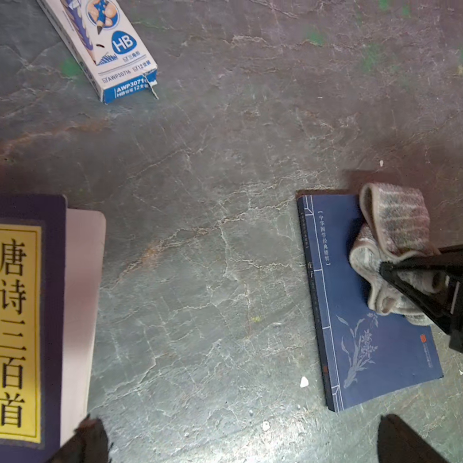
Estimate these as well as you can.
Question: From which side should air be blown at the pencil box at (111, 49) to move it away from the photo's middle, left or right? Format: JSON
Answer: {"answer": "right"}

Question: Should the camera pan left to bring the yellow label at (10, 332) to the centre of the shot? Format: JSON
Answer: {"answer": "yes"}

